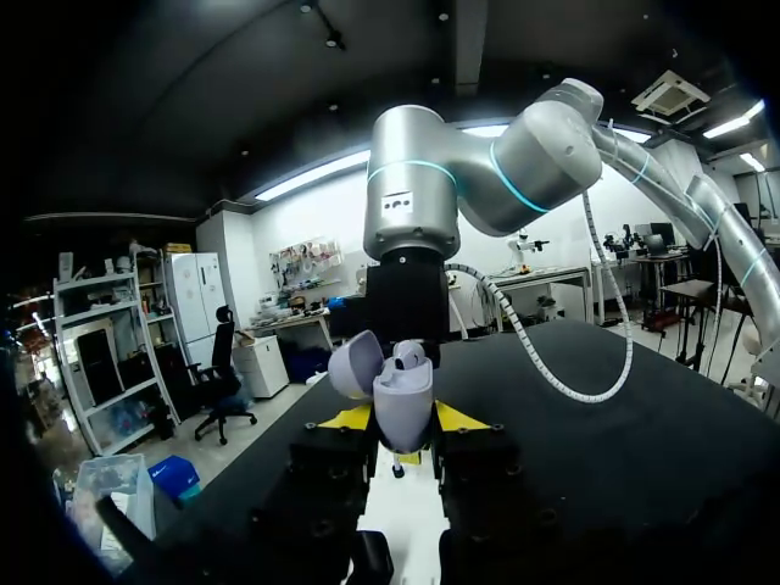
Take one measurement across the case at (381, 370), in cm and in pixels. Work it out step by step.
Physical size ≈ 4.9 cm
Edges: (352, 339), (428, 422)
Size in pixels = sqrt((428 - 352)^2 + (422 - 339)^2) = 113 px
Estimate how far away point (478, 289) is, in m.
2.858
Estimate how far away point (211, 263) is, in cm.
266.3
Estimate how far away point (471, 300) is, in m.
2.983
